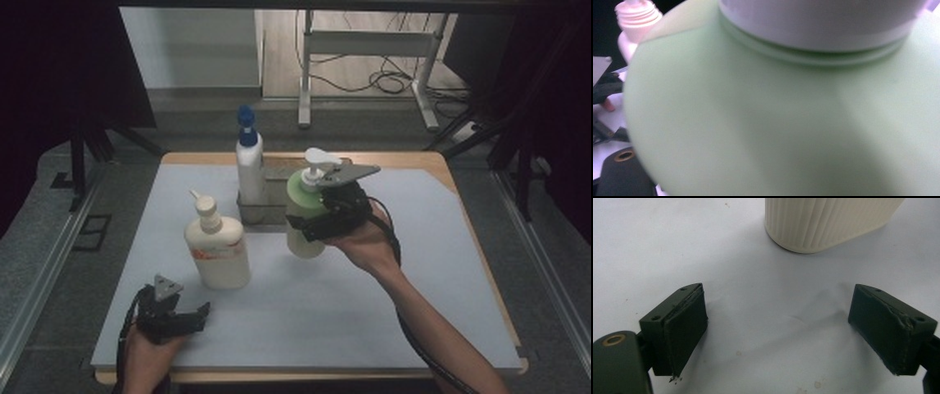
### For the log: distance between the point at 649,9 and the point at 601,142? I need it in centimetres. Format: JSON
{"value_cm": 33}

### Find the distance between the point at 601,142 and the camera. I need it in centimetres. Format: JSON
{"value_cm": 25}

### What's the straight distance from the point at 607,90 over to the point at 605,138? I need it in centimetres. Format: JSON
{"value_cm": 8}

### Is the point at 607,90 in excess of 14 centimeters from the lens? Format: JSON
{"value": true}

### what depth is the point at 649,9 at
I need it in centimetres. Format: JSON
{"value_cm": 42}

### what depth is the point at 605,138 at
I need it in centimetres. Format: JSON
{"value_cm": 25}

